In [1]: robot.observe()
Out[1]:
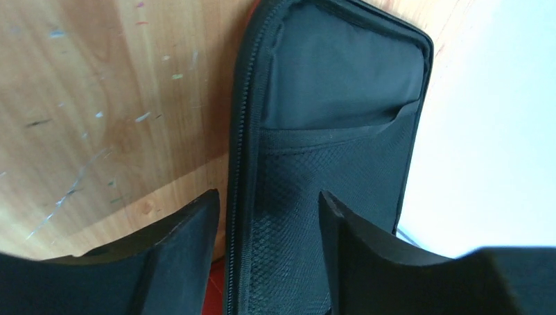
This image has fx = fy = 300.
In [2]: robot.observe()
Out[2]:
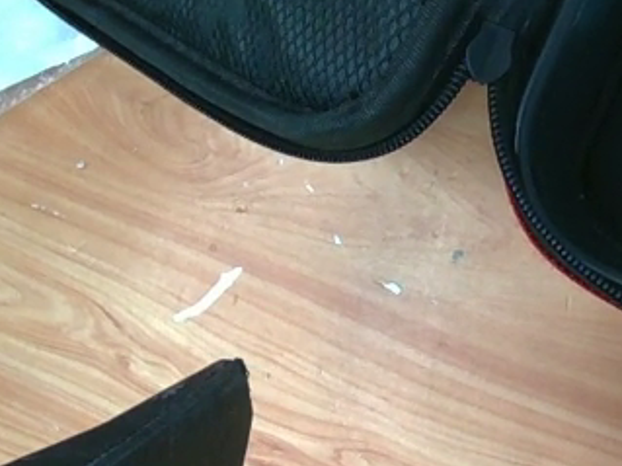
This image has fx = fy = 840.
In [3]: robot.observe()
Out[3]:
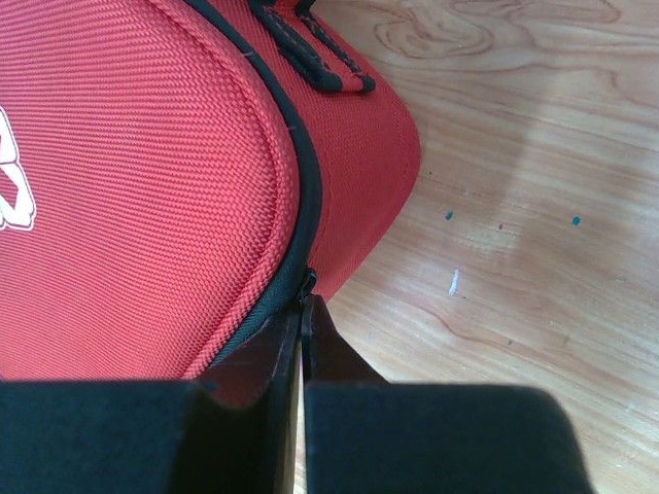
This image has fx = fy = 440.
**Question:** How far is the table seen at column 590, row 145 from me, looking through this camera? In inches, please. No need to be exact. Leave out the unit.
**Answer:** 6

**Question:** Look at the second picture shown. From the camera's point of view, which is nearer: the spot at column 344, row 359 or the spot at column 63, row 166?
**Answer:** spot at column 344, row 359

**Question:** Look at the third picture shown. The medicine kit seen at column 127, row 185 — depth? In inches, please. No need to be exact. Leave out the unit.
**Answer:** 5

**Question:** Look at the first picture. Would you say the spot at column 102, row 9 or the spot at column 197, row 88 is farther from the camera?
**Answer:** spot at column 197, row 88

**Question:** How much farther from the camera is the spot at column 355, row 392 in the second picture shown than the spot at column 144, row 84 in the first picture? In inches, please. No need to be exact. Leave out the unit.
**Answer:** 7

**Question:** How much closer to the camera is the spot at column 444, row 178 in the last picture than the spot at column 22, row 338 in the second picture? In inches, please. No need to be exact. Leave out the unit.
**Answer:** 7

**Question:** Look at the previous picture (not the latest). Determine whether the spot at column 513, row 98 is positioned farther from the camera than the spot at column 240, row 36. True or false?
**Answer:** False

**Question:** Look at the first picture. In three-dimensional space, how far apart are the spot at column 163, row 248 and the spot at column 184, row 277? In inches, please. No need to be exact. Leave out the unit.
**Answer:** 1

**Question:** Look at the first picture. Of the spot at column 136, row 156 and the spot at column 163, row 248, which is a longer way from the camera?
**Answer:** spot at column 136, row 156

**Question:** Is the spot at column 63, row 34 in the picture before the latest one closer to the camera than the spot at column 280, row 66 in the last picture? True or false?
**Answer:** False

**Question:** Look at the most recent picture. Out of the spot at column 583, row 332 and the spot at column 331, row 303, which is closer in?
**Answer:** spot at column 583, row 332

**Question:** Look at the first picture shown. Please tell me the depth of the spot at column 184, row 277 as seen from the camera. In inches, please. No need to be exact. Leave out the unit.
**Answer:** 4

